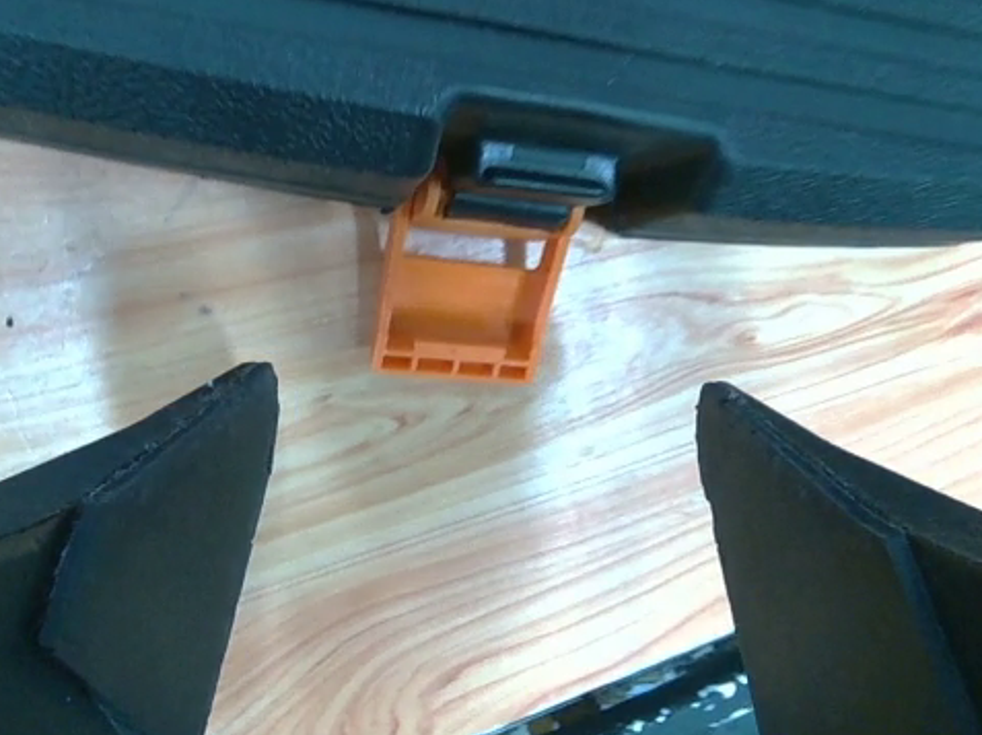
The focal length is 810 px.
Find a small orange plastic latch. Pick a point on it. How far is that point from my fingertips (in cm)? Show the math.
Where the fingertips would meet: pixel (484, 395), depth ≈ 14.9 cm
Small orange plastic latch: pixel (468, 320), depth ≈ 17.1 cm
Forward = object depth − fingertip depth = 17.1 − 14.9 = 2.2 cm
Right of the fingertips ≈ -0.3 cm
Down from the fingertips ≈ -1.3 cm
Straight-line distance = √(forward² + right² + down²) = √(2.2² + (-0.3)² + (-1.3)²) = 2.6 cm
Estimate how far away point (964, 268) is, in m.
0.217
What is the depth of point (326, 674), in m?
0.181
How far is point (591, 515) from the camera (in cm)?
19.4
